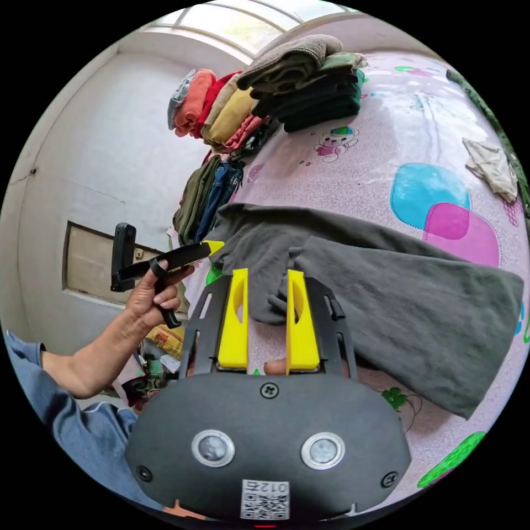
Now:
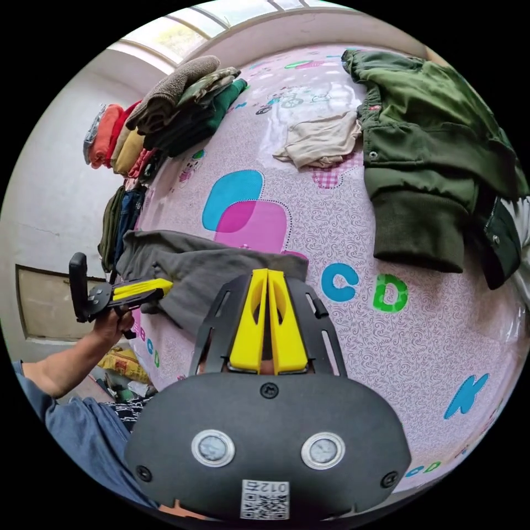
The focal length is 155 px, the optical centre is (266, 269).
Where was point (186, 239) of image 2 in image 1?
[381, 230]
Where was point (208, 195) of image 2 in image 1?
[392, 179]
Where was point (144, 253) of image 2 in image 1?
[259, 233]
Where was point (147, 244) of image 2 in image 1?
[266, 223]
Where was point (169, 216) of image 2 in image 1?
[310, 192]
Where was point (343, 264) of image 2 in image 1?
out of view
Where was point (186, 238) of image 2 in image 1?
[380, 228]
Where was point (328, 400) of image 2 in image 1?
on the gripper
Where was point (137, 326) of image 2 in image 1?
hidden
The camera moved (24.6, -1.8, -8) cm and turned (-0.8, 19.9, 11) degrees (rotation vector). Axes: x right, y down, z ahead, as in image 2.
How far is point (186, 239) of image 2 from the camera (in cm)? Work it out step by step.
Match in image 1: (381, 230)
Lens distortion: too large to triangulate
Estimated depth ≈ 29.7 cm
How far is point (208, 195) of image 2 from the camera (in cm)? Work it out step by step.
Match in image 1: (392, 179)
Lens distortion: too large to triangulate
Estimated depth ≈ 32.4 cm
